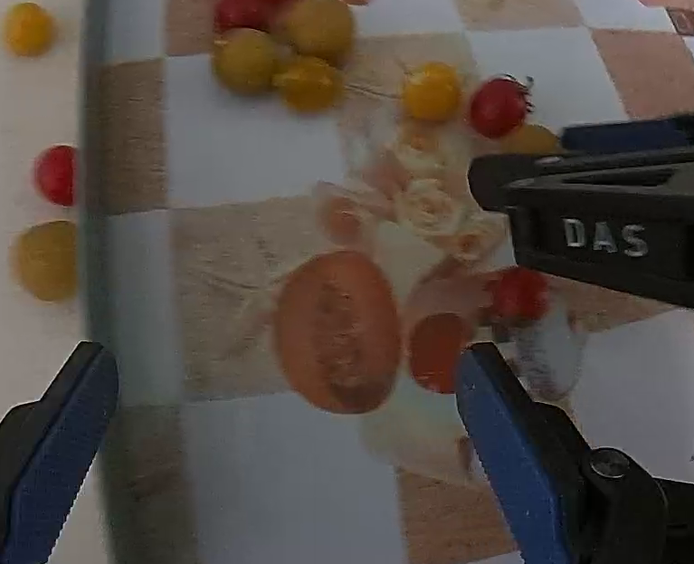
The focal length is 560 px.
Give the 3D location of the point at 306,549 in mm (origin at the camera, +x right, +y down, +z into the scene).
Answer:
(-11, 84, 160)

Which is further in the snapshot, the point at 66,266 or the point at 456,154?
the point at 456,154

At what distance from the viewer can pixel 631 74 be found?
0.724 ft

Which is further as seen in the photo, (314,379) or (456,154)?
(456,154)

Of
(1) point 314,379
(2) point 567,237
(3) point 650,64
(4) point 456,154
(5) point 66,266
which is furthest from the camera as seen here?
(3) point 650,64

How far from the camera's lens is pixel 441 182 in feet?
0.648

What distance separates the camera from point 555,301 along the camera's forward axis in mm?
188

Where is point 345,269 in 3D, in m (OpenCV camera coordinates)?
(-0.001, -0.004, 0.186)

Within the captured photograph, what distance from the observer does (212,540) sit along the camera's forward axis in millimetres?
158

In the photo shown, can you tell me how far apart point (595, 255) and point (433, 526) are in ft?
0.357

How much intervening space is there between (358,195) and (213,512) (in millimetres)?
117

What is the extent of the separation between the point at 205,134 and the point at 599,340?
0.529 ft

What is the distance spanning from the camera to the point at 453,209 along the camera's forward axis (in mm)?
195

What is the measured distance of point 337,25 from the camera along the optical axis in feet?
0.623

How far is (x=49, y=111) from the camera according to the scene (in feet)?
0.604

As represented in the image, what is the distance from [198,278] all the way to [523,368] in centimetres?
11.2

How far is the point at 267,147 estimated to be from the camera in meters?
0.195

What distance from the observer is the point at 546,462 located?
80 millimetres

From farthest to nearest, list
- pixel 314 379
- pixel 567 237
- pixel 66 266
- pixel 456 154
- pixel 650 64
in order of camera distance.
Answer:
pixel 650 64 → pixel 456 154 → pixel 314 379 → pixel 66 266 → pixel 567 237

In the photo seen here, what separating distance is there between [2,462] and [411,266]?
0.466 ft

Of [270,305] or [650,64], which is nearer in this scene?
[270,305]

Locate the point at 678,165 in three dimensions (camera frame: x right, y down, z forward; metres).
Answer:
(0.066, -0.020, 0.095)

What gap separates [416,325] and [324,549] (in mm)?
78
